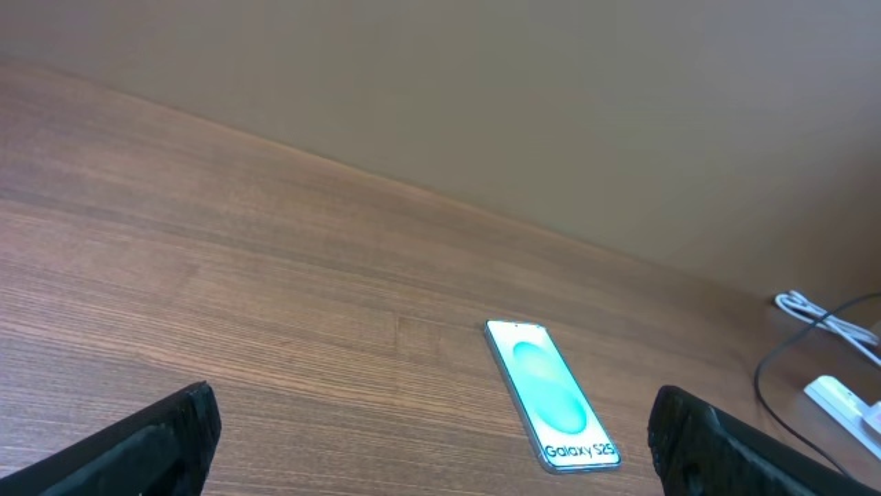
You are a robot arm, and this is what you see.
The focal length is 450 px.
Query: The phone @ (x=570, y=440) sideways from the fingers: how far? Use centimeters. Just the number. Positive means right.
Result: +9.7
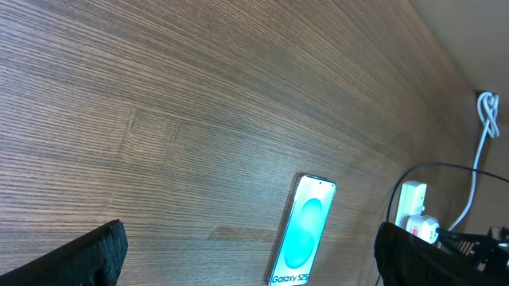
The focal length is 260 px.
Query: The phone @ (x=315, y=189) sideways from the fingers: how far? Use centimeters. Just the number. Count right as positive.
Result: +7.6
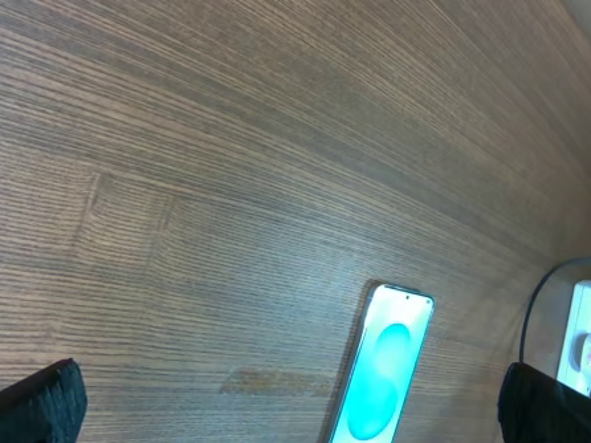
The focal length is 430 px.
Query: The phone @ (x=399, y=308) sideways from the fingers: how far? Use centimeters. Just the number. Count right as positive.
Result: +7.7
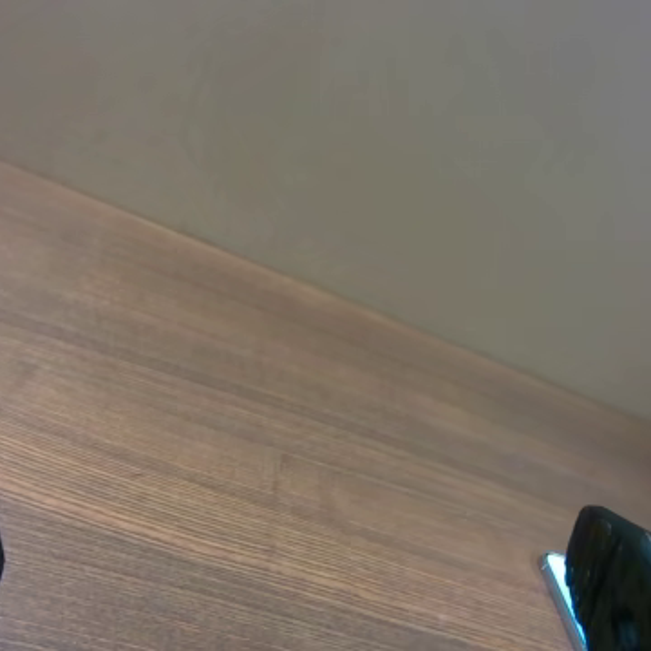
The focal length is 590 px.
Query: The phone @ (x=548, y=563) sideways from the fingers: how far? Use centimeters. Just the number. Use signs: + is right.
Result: +17.6
